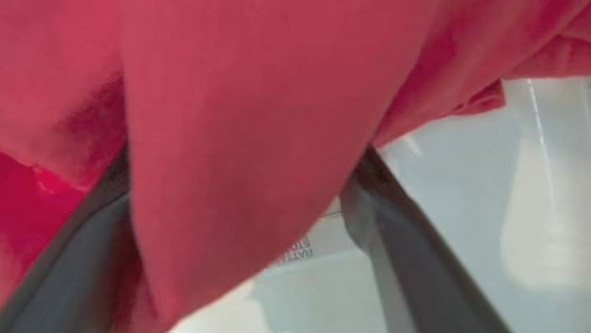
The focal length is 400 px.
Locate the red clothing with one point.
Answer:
(247, 28)

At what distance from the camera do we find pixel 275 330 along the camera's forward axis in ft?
0.615

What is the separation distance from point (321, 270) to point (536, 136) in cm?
10.0

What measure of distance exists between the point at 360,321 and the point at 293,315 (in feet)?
0.093

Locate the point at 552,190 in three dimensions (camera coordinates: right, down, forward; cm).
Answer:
(10.0, 0.8, 17.3)

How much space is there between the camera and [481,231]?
0.179m

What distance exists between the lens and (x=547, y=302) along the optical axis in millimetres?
181

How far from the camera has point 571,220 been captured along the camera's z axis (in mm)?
174

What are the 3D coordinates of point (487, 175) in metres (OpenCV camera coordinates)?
(0.076, 0.003, 0.174)

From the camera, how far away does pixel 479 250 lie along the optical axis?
180 millimetres

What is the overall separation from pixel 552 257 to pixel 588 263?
0.012m

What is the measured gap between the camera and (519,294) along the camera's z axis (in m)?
0.182

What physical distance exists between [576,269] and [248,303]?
0.132 metres

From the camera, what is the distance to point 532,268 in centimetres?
18.0

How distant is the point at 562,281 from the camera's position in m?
0.179
